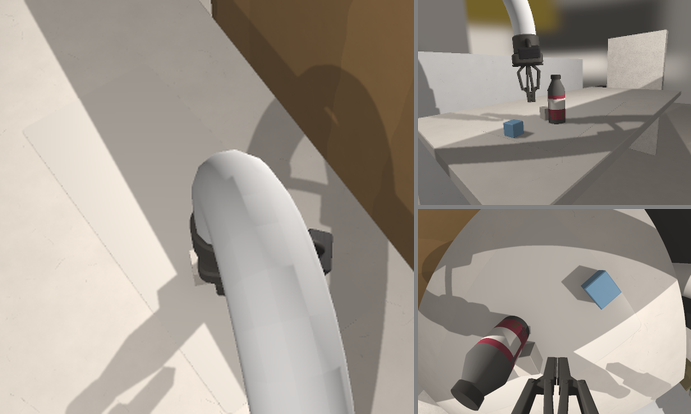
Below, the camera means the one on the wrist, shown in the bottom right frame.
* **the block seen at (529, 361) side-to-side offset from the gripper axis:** 4.3 cm to the left
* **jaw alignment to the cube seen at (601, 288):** 5.2 cm to the right, 8.2 cm up
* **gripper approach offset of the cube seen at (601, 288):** 3.1 cm
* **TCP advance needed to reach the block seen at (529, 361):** 3.0 cm
